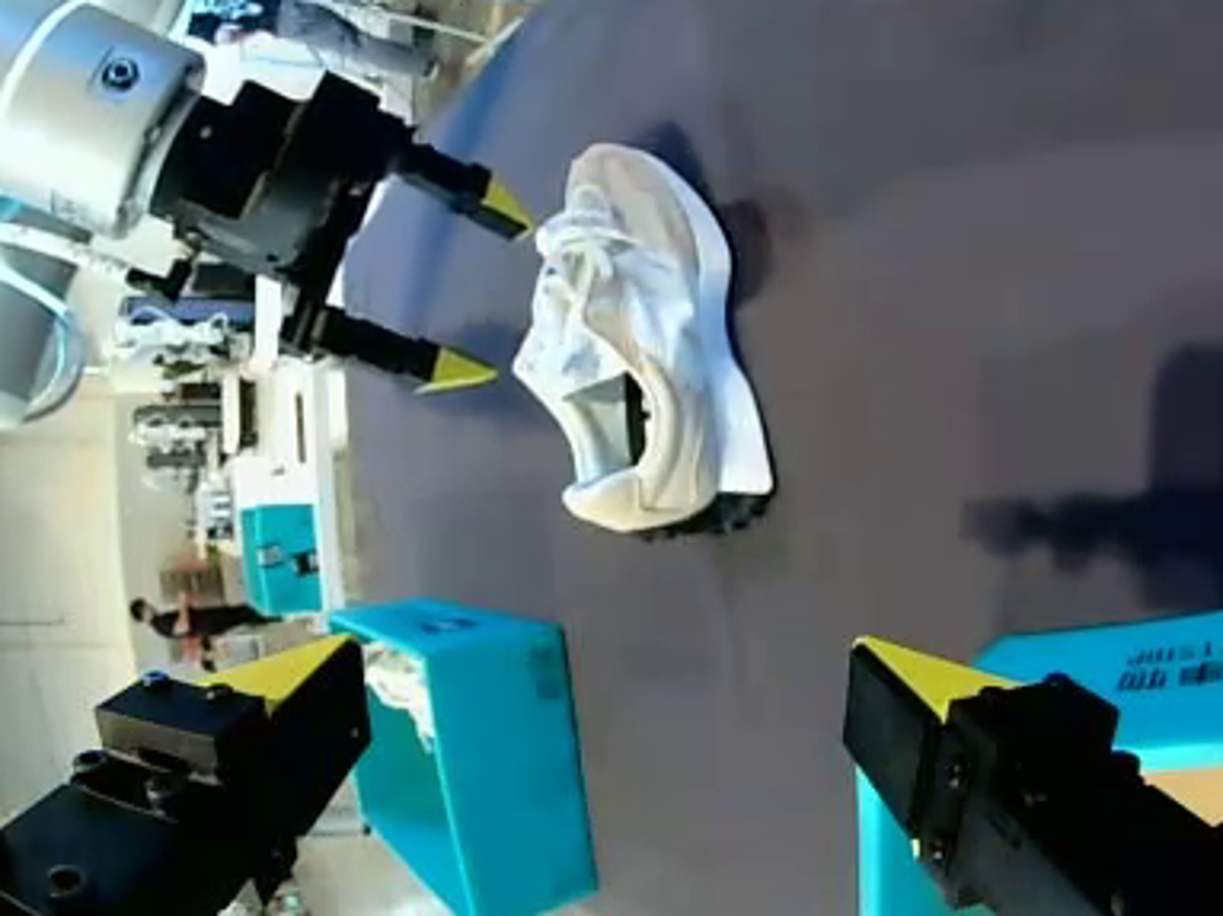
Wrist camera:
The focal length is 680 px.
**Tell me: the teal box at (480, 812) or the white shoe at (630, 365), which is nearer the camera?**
The white shoe

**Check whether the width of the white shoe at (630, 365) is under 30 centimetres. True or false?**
True

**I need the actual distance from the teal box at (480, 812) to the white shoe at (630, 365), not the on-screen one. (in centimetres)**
42.4 centimetres

